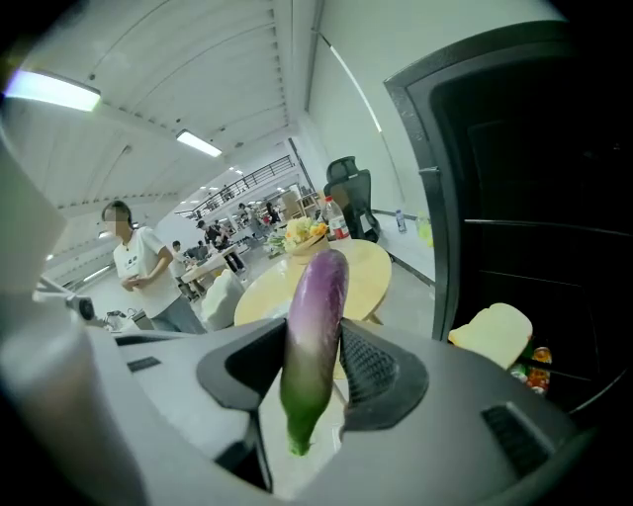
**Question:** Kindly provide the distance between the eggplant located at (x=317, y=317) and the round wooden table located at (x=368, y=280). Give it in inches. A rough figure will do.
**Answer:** 13

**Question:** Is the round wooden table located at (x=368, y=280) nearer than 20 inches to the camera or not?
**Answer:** yes

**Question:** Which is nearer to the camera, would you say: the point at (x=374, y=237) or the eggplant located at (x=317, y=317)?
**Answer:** eggplant located at (x=317, y=317)

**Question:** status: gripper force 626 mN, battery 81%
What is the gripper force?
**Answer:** 626 mN

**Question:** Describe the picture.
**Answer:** A gripper holds a purple and green eggplant in a large white-walled room, with a round table, a black office chair, an open dark cabinet and several people in view.

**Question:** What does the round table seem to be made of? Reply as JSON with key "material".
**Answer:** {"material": "wood"}

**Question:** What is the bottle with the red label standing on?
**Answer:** the round table

